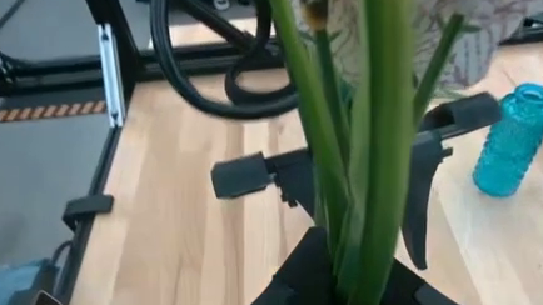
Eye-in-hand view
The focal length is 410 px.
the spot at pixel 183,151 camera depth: 58 cm.
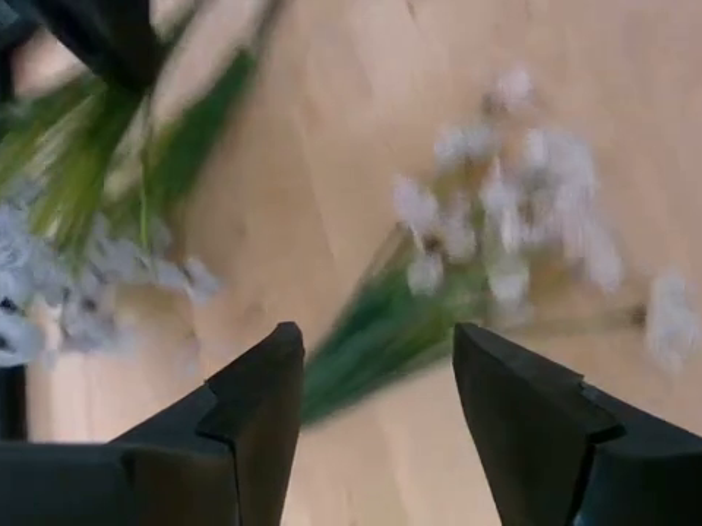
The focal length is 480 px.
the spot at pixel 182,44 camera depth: 32 cm.
